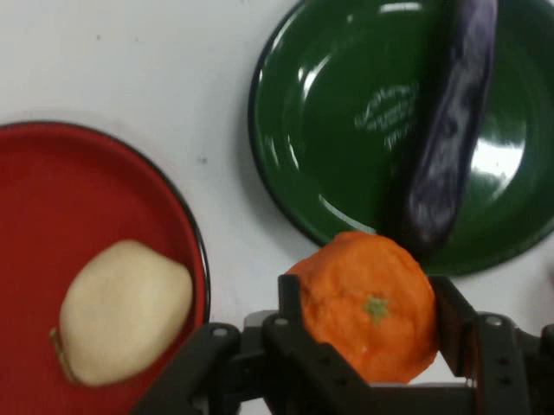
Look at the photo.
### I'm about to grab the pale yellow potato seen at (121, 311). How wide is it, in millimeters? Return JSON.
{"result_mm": 67}

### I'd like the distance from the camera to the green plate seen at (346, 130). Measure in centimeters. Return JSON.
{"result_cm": 36.4}

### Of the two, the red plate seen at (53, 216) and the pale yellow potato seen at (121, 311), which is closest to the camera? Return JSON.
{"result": "pale yellow potato"}

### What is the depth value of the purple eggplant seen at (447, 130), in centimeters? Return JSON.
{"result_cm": 32.2}

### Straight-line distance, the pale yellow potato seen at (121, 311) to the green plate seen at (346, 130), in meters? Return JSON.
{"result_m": 0.189}

